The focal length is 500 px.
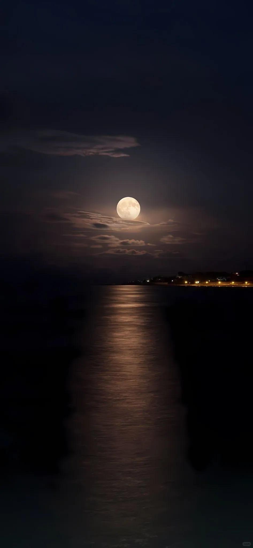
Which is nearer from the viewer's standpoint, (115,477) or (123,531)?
(123,531)

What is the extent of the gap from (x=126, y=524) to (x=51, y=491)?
2134mm

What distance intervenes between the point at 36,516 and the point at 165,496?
2.45 m

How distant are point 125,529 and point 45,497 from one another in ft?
6.98

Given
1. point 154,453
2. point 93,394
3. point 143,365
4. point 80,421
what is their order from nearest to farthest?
point 154,453, point 80,421, point 93,394, point 143,365

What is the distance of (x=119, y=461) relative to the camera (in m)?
11.4

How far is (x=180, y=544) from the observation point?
780 cm

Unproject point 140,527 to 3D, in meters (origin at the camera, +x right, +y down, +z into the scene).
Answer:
(0.24, 4.25, 8.33)

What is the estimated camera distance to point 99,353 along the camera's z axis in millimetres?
31172

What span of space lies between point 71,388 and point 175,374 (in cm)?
541

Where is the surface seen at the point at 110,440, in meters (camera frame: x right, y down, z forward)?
(-0.44, 4.41, 13.15)

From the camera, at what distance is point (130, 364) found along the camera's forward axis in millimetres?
26391

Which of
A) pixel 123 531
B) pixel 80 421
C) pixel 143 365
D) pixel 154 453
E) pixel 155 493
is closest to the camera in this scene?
pixel 123 531

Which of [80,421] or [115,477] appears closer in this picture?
[115,477]

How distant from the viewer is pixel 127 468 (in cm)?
1091

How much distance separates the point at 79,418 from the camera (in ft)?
50.4

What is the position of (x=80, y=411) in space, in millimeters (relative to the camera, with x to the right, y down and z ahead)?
(-1492, 4486, 16234)

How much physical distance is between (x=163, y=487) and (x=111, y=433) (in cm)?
398

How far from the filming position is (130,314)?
76562 millimetres

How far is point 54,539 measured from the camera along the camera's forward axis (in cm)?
800

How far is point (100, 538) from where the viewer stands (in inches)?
312

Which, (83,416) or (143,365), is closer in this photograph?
(83,416)

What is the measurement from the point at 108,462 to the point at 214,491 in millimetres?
2613
